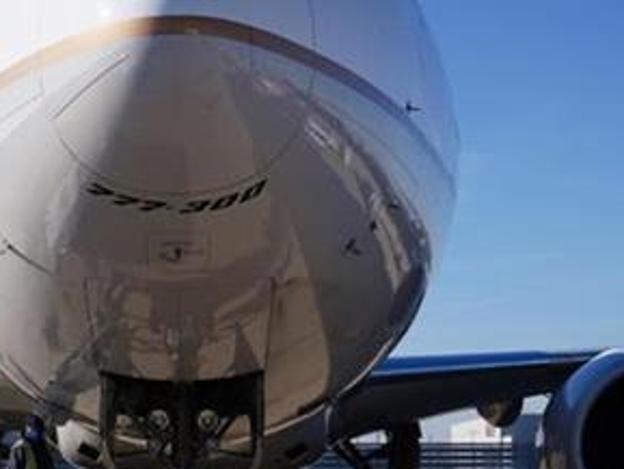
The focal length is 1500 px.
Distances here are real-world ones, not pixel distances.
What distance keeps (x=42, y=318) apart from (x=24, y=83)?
147 cm

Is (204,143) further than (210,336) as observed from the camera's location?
No

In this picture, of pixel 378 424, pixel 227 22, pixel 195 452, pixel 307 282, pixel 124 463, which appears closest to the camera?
pixel 227 22

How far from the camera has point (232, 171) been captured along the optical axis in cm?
638

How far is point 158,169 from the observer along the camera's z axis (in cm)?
629

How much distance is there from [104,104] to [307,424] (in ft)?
20.3

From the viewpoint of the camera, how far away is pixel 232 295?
285 inches

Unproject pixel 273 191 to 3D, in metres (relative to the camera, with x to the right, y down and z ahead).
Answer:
(-0.17, -0.19, 6.60)

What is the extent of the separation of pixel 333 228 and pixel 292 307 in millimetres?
635

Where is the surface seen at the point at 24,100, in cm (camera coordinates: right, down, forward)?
(-125, -58, 651)

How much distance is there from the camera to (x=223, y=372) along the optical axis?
8.18m

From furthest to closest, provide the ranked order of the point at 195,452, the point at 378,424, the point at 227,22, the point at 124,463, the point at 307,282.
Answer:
the point at 378,424
the point at 124,463
the point at 195,452
the point at 307,282
the point at 227,22

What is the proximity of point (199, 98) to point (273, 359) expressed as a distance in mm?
2355

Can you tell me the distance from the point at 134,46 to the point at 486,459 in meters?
46.2

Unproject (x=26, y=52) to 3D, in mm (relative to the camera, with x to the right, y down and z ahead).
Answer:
(-1246, -792, 6552)

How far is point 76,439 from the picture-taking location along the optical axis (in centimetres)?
1241

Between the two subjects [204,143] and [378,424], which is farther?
[378,424]

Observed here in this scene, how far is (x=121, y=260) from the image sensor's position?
6849 millimetres

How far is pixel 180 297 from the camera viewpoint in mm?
7174

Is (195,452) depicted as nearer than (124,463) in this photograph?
Yes

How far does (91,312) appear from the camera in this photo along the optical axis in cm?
735

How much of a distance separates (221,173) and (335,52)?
81 centimetres

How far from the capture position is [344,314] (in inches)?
307
